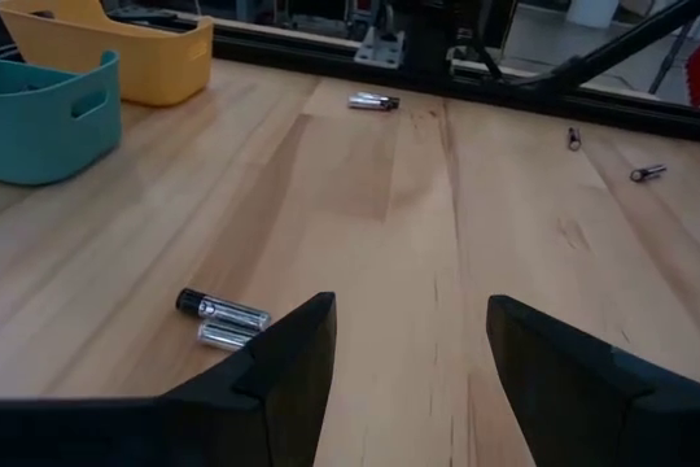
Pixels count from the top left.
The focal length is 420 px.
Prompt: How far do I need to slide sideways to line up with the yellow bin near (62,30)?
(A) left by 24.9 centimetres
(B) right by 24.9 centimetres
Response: (A)

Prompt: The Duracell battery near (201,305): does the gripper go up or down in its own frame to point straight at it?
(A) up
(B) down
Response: (B)

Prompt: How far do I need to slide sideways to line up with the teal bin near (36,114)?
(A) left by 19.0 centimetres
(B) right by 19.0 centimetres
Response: (A)

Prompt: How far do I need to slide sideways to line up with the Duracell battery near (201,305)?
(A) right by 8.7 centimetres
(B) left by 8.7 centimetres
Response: (B)

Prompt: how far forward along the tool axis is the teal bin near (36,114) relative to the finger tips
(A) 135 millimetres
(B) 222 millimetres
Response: (A)

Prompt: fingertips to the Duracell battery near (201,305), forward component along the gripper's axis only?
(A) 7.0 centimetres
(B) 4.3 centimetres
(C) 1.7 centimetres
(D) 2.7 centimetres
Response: (A)

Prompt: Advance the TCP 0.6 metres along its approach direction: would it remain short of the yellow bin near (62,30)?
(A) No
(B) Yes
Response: (A)

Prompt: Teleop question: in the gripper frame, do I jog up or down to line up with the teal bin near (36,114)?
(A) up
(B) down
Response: (A)

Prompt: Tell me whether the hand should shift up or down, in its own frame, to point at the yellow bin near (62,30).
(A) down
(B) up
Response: (B)

